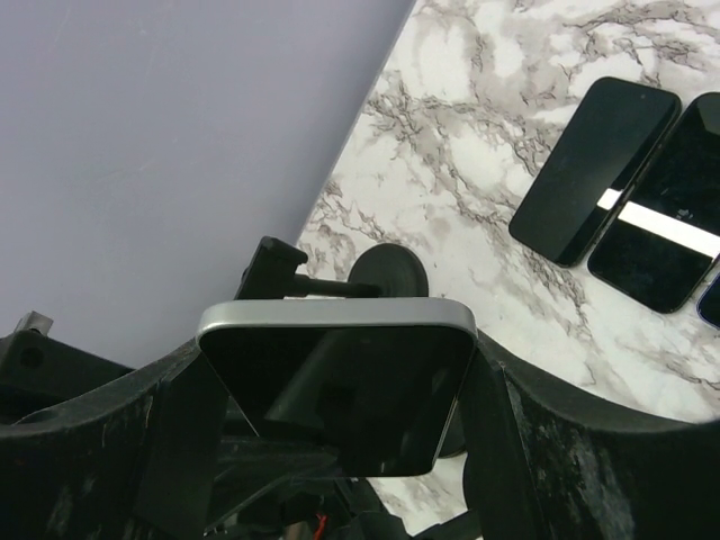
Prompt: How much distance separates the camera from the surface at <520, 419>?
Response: 3.3 in

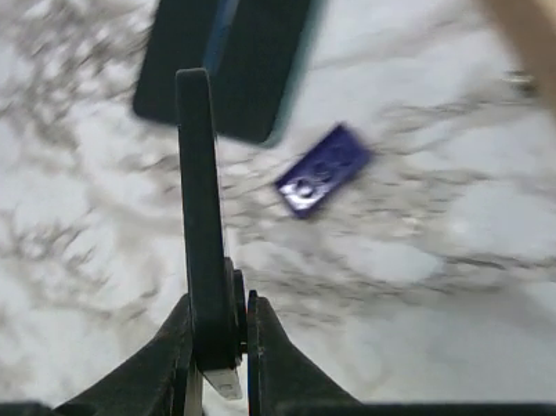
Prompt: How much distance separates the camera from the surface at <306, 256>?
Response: 14.4 in

